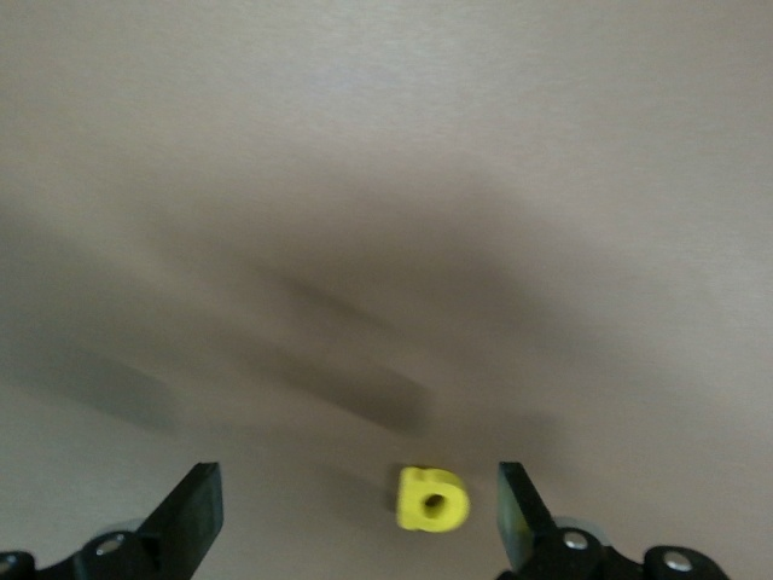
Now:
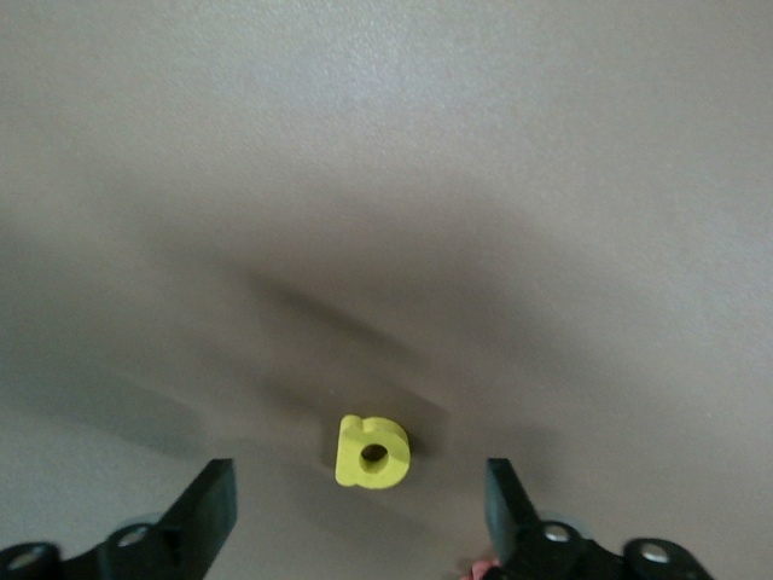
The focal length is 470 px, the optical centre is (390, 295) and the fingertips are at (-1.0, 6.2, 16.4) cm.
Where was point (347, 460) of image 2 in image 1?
[409, 507]
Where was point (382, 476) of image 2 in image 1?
[440, 521]
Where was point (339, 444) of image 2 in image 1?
[401, 492]
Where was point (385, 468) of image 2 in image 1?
[443, 514]
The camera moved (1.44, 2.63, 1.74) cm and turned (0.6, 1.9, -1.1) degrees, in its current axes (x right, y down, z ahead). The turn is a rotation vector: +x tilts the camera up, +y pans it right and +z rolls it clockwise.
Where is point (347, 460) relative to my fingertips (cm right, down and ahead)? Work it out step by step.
In image 1: (409, 507)
Lens distortion: small
Corrected for the turn = (409, 507) rotated by (-0.6, -1.9, 1.1) degrees = (389, 513)
Shift in y = 513 - 460 = 53 px
Pixels from centre = 513 - 295 = 218 px
Depth = (focal length · move down - pixels from centre · move ahead) / shift = (470 · 2.63 - 218 · 1.74) / 53 = (1236.1 - 379.32) / 53 = 856.78 / 53 = 16.2 cm
Right of the camera = (x - centre x) · depth / focal length = (347 - 390) · 16.2 / 470 = -1.5 cm
Down from the camera = (y - centre y) · depth / focal length = (460 - 295) · 16.2 / 470 = 5.7 cm
Offset = (right, down, depth) - fingertips = (-1.5, 5.7, 16.2) - (-1.0, 6.2, 16.4) = (-0.5, -0.5, -0.2) cm
Between the fingers? yes
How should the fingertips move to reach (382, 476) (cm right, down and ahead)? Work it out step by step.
In image 1: (440, 521)
Lens distortion: small
Corrected for the turn = (440, 521) rotated by (-0.6, -1.9, 1.1) degrees = (420, 527)
Shift in y = 527 - 476 = 51 px
Pixels from centre = 527 - 295 = 232 px
Depth = (focal length · move down - pixels from centre · move ahead) / shift = (470 · 2.63 - 232 · 1.74) / 51 = (1236.1 - 403.68) / 51 = 832.42 / 51 = 16.3 cm
Right of the camera = (x - centre x) · depth / focal length = (382 - 390) · 16.3 / 470 = -0.3 cm
Down from the camera = (y - centre y) · depth / focal length = (476 - 295) · 16.3 / 470 = 6.3 cm
Offset = (right, down, depth) - fingertips = (-0.3, 6.3, 16.3) - (-1.0, 6.2, 16.4) = (0.7, 0.1, -0.1) cm
Between the fingers? yes
